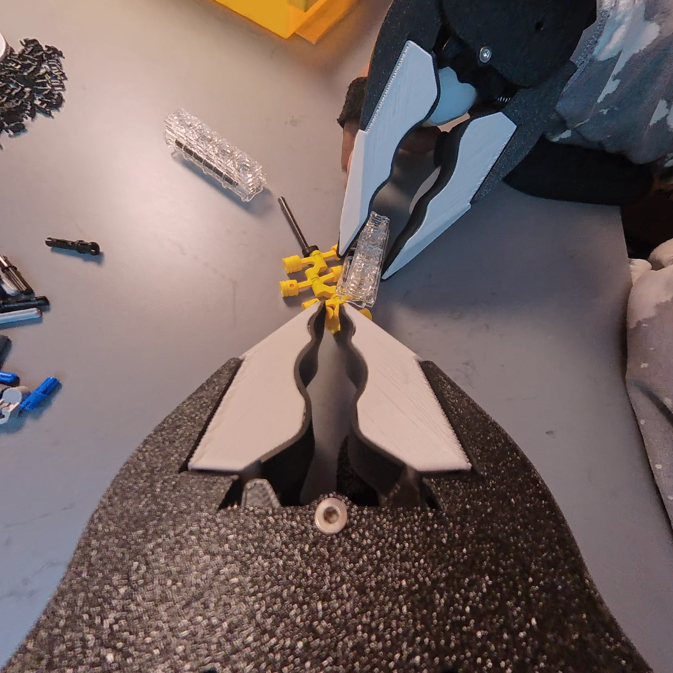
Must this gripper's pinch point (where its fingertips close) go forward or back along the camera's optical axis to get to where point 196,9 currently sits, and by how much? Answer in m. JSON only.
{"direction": "forward", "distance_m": 0.091}

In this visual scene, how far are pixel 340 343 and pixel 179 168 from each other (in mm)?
161

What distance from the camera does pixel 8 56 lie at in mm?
187

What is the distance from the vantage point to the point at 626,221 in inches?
11.85

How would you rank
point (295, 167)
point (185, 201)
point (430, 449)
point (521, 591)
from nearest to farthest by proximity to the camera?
point (521, 591), point (430, 449), point (185, 201), point (295, 167)

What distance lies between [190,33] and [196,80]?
5.6 centimetres

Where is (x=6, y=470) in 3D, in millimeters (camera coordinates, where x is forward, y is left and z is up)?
(122, 143, -58)

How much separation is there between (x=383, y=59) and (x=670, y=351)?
24.9cm

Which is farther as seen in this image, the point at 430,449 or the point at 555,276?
the point at 555,276

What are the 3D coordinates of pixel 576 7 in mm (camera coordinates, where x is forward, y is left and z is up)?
(127, -108, 148)

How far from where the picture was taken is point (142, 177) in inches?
7.16

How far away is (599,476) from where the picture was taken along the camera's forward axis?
17.9 centimetres

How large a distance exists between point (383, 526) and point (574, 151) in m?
0.352

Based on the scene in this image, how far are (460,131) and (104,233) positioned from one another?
0.675 ft

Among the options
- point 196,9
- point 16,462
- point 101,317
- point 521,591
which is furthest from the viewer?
point 196,9

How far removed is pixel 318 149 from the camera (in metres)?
0.222

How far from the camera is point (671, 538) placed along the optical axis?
0.575 ft

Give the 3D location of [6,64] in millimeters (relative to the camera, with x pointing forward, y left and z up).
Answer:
(185, 216, 178)

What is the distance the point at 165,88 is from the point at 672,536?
0.458m

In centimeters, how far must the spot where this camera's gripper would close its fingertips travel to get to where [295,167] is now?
13.0

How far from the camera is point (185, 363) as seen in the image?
0.151m

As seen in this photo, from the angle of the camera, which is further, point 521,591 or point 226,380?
point 226,380

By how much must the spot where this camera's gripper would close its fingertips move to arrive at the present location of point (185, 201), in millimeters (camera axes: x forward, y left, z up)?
(30, 98, 73)

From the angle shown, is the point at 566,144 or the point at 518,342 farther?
the point at 566,144

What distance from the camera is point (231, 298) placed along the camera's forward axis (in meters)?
0.169

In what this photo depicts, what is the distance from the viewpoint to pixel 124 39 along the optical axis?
0.216m

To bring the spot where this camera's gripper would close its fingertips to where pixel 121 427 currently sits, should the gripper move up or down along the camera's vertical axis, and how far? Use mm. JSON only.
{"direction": "down", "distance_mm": 58}
